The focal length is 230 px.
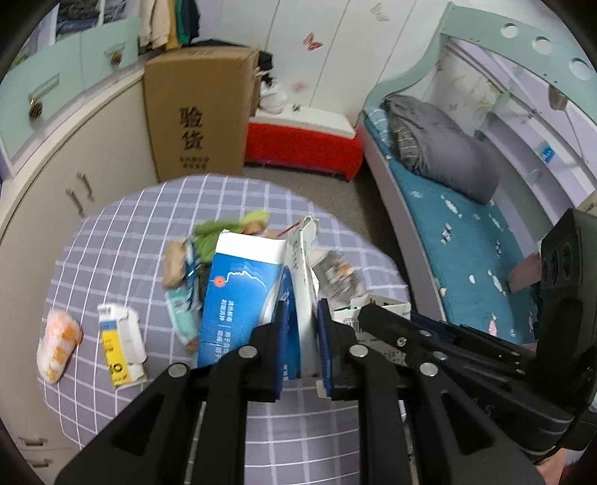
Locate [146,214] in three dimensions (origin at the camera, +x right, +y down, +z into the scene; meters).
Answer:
(-0.255, -0.058, 0.314)

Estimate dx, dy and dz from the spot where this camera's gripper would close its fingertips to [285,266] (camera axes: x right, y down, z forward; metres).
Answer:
(-0.010, -0.023, 0.028)

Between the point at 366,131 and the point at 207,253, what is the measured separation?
1.501 metres

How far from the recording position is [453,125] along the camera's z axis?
49.51 inches

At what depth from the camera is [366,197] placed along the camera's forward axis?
1.587 m

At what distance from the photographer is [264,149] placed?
1325mm

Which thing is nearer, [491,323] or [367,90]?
[491,323]

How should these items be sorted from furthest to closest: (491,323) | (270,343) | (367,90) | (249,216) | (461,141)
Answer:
(367,90), (461,141), (491,323), (249,216), (270,343)

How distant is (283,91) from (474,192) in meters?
1.407

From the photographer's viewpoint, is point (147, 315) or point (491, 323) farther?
point (491, 323)

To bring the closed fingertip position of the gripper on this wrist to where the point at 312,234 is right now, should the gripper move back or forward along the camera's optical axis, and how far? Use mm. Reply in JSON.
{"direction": "forward", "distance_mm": 40}

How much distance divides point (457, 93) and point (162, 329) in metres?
2.188

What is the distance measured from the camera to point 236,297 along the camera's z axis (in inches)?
5.74

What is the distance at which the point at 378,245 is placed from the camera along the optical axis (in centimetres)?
135.5

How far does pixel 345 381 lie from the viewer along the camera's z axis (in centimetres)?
6.7

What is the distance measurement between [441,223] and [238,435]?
117.8cm

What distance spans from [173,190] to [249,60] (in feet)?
2.150

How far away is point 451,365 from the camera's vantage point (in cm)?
7.2

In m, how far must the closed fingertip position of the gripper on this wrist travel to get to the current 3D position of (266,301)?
0.033

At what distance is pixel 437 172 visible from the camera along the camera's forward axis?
1.097 meters

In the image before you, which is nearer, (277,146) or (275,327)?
(275,327)

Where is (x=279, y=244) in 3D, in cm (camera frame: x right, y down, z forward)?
(-1.6, -0.3, 16.8)

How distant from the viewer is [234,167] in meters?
1.045

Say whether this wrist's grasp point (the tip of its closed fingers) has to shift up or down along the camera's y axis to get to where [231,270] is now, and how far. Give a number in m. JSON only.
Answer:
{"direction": "up", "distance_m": 0.021}

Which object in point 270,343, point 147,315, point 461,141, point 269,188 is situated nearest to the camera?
point 270,343

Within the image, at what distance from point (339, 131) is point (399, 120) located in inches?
15.35

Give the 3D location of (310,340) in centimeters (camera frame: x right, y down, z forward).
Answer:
(0.5, 4.5, 10.8)
